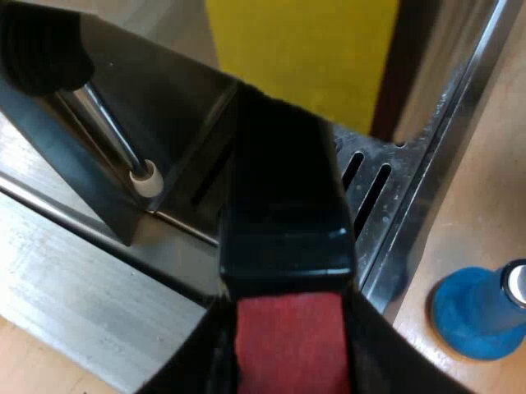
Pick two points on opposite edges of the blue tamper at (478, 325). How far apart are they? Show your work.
Physical size ~ 5.0 cm
Edge pixels: (478, 268), (478, 359)
Size in pixels = 359 - 268 = 91 px
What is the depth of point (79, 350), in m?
0.229
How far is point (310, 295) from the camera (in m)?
0.093
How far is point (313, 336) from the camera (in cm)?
9.0
